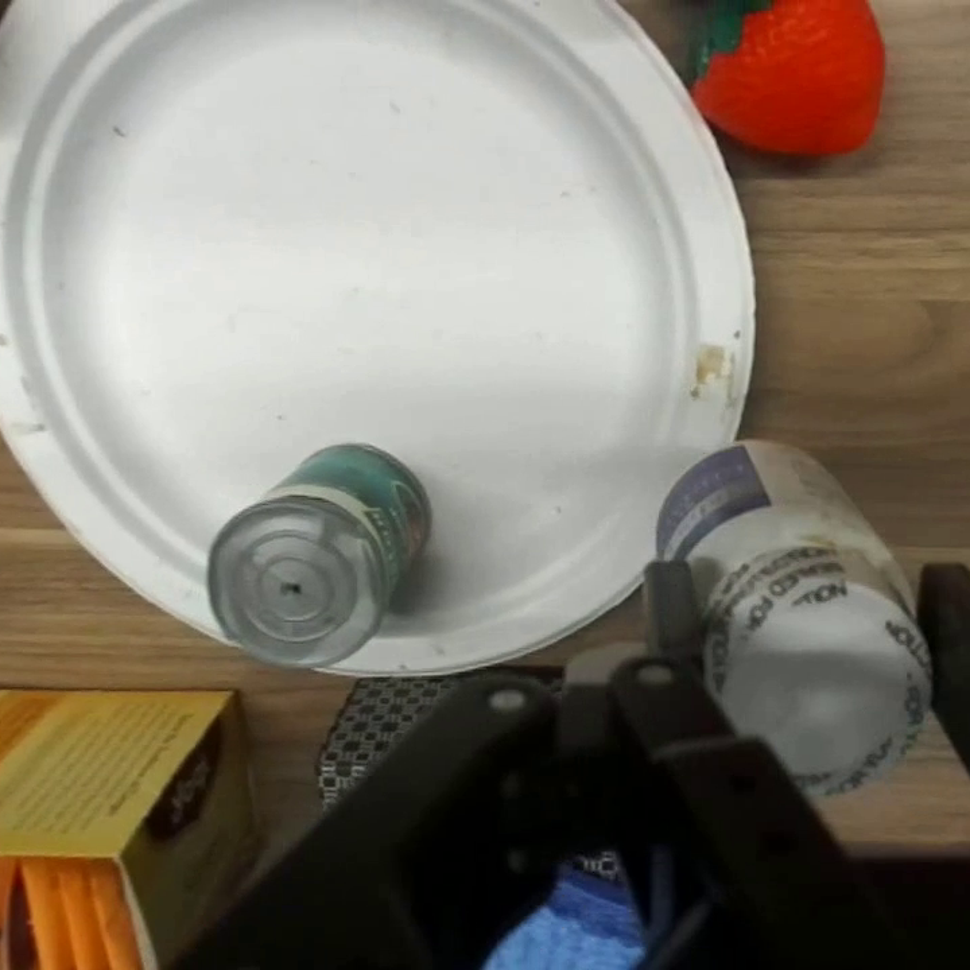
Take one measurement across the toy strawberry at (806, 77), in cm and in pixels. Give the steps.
Actual size ~ 4.4 cm
Edges: (694, 77), (884, 77)
Size in the image = 884 - 694 = 190 px
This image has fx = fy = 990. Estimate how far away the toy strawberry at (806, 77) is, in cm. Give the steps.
Depth = focal length * actual size / size in the image = 990 * 4.4 / 190 = 22.9 cm
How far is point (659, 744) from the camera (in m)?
0.109
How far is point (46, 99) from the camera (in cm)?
25.3
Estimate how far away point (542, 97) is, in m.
0.263
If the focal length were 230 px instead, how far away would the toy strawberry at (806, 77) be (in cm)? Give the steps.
Depth = focal length * actual size / size in the image = 230 * 4.4 / 190 = 5.3 cm
